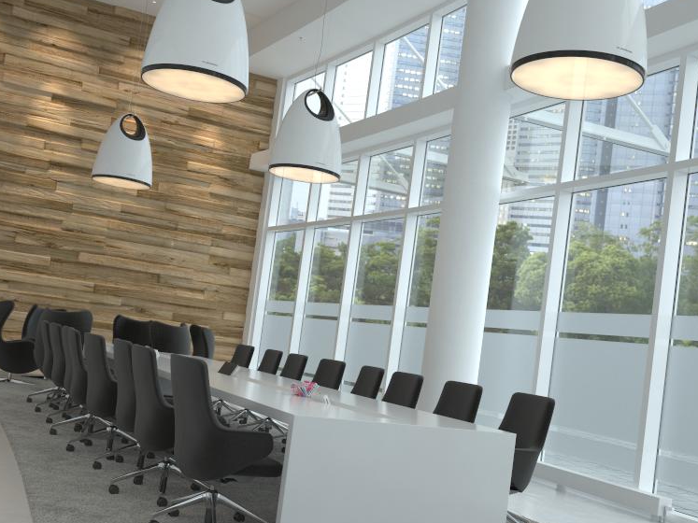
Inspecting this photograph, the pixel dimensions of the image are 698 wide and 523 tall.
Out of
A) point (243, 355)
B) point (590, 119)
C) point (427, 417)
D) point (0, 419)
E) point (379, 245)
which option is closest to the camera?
point (427, 417)

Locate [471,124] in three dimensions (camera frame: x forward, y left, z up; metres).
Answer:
(9.66, -1.41, 1.57)

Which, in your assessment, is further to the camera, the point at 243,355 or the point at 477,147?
the point at 243,355

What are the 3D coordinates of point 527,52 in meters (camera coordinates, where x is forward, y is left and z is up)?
(5.38, -1.14, 1.33)

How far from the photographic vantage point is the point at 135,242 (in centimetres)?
1522

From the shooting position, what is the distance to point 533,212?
32.0 ft

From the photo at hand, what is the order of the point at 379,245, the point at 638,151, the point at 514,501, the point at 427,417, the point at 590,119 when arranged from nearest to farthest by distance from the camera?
1. the point at 427,417
2. the point at 514,501
3. the point at 638,151
4. the point at 590,119
5. the point at 379,245

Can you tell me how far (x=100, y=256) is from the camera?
587 inches

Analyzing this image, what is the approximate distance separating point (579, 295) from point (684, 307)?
1.41 metres

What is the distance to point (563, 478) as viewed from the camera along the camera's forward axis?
7983mm

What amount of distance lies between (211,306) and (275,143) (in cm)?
657

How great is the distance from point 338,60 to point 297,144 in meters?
5.60

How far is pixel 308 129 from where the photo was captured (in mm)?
9636

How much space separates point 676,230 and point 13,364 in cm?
859

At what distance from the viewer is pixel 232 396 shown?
17.3 ft

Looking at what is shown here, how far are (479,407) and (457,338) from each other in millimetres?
1157

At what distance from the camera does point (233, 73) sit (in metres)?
6.62

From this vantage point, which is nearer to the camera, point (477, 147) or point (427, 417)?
point (427, 417)

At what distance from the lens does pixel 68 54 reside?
1487 centimetres

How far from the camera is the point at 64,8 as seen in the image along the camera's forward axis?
14.8m

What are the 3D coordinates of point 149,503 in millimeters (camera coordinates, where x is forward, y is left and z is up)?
(5044, 1238, -1501)

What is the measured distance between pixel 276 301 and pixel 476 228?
22.2 feet
